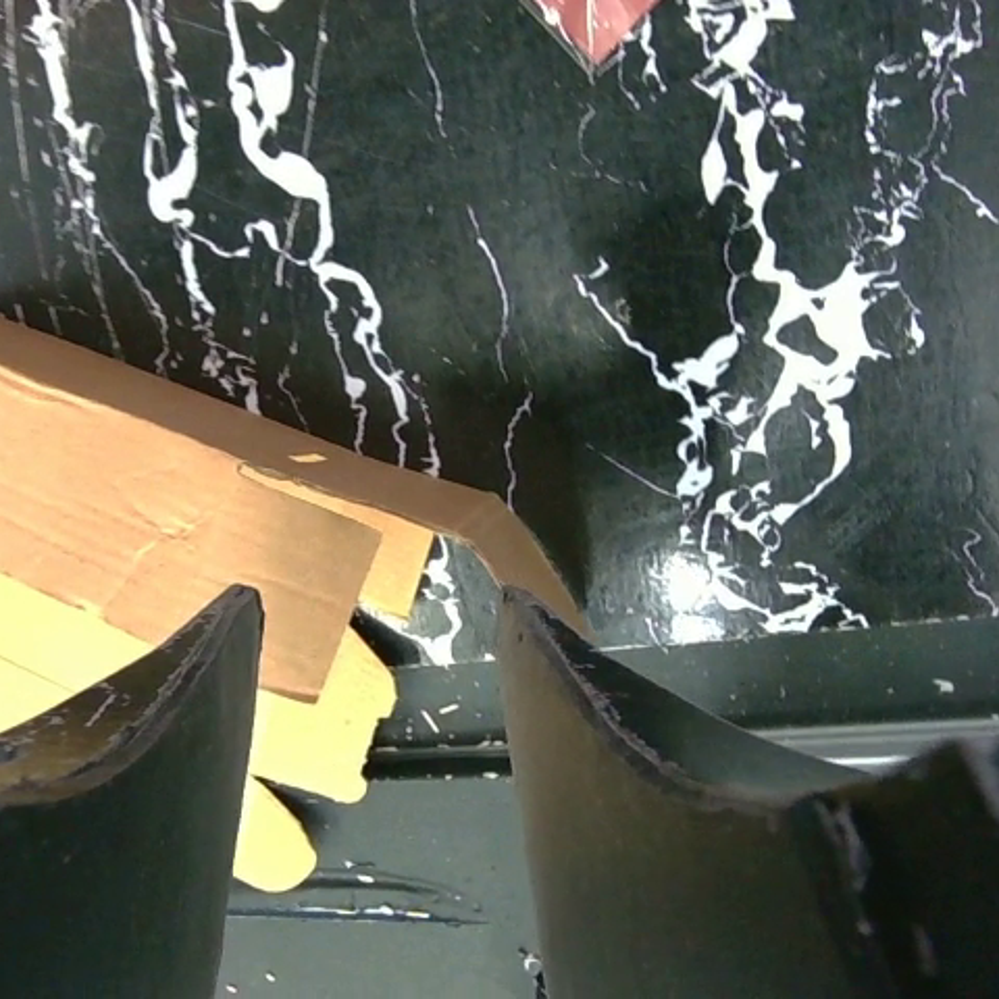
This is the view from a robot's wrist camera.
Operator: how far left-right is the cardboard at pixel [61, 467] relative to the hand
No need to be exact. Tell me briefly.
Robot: Best guess: 8cm to the left.
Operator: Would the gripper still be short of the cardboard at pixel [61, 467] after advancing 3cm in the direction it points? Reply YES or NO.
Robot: YES
